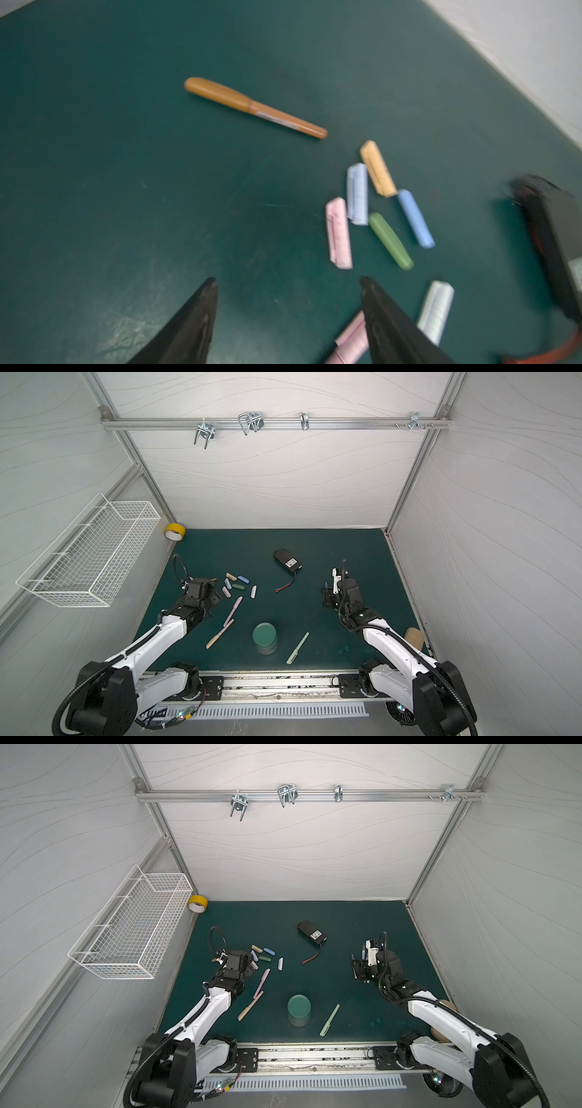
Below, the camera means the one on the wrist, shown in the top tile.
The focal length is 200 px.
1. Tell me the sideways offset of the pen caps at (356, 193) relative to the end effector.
0.071 m right
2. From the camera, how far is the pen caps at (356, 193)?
Approx. 0.202 m
